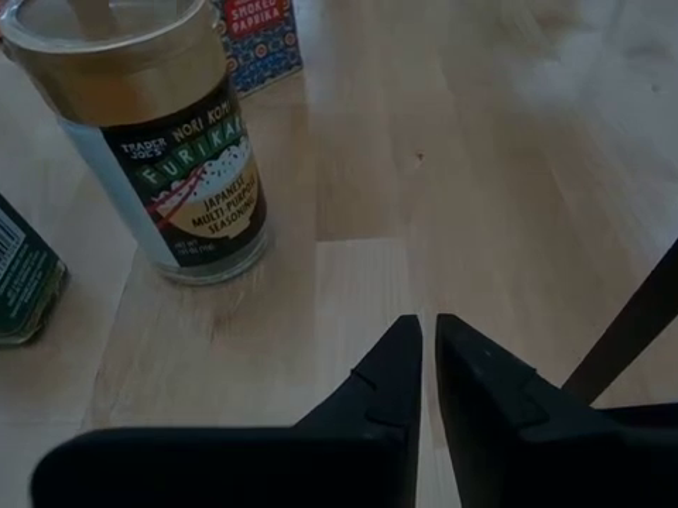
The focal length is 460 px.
Operator: Is the lid seen at x=48, y=26 located on the left relative to the gripper in this image? Yes or no?
Robot: Yes
Operator: What is the separation between the fingertips and the tan-lidded jar seen at x=120, y=58?
Robot: Estimated at 115 millimetres.
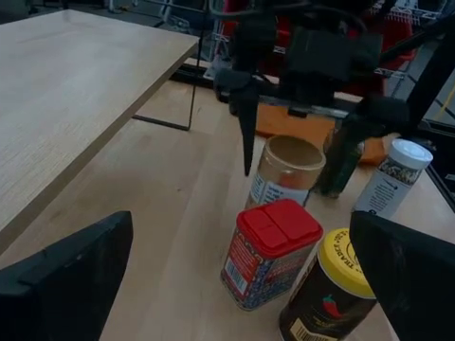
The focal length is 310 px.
Operator: Is the white-lidded spice jar seen at x=395, y=176 located on the left relative to the gripper in this image? Yes or no?
Robot: No
Operator: What is the separation between the fingertips and the yellow-lidded jar seen at x=332, y=302?
Robot: Estimated at 133 millimetres.
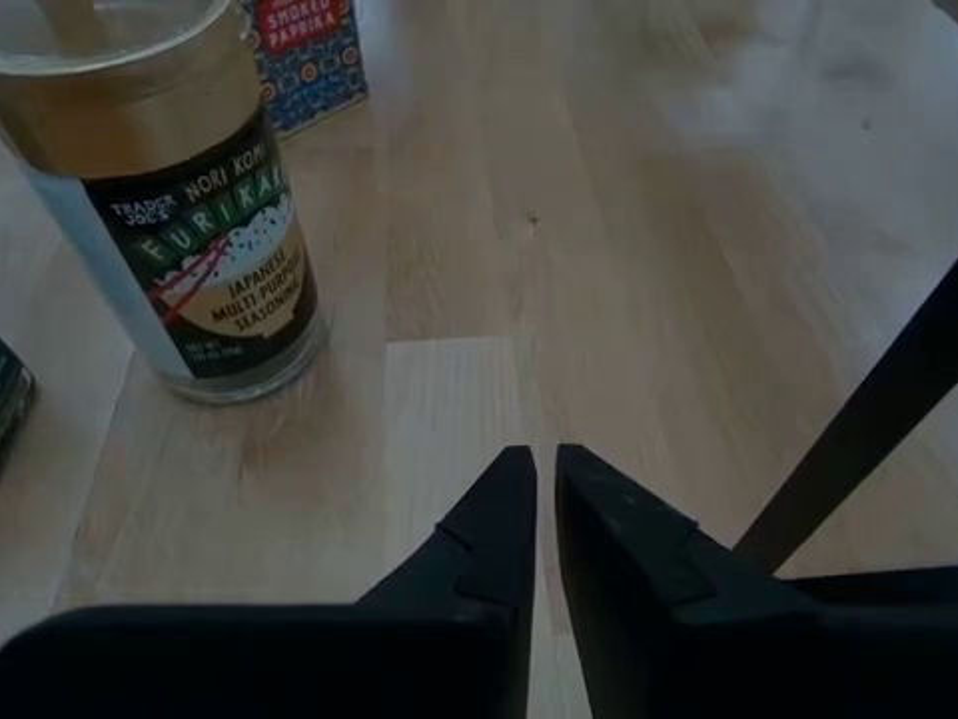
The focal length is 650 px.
Operator: Is the box seen at x=306, y=46 located on the left relative to the gripper in this image? Yes or no?
Robot: Yes
Operator: What is the separation between the fingertips and the tan-lidded jar seen at x=114, y=86?
Robot: Estimated at 115 millimetres.
